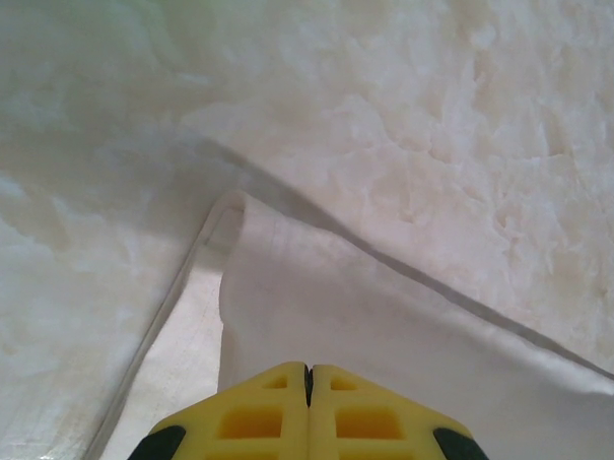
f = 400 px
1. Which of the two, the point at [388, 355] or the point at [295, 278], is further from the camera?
the point at [388, 355]
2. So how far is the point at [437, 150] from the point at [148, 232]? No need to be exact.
18 centimeters
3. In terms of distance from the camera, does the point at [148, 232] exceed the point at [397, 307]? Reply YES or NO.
NO
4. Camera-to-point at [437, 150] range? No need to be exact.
25 centimeters
